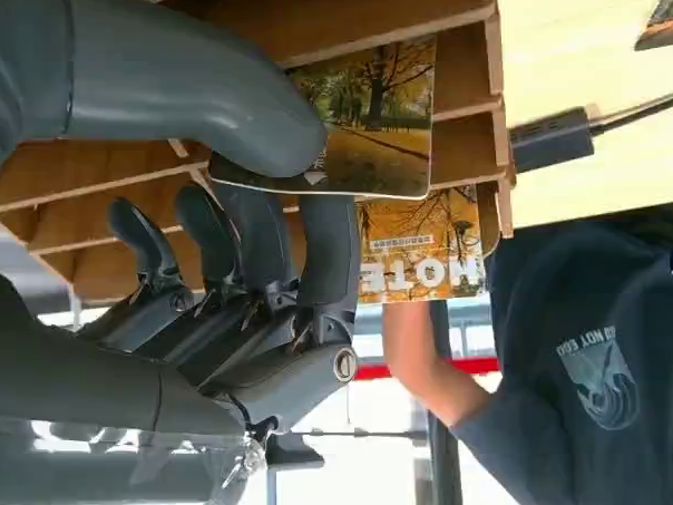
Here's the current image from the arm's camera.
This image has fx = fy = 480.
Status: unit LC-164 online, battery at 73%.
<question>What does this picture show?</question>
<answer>An upside-down view of a grey robotic hand holding a booklet with an autumn park picture beside a wooden rack, with a person in a dark sweatshirt nearby.</answer>
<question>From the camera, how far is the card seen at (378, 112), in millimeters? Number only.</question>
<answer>121</answer>
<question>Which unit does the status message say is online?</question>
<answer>LC-164</answer>
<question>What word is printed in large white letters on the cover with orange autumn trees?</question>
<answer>The word "NOTE" is printed on it.</answer>
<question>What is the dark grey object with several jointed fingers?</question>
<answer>It is a robotic hand.</answer>
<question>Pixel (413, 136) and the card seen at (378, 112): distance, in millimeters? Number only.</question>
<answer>11</answer>
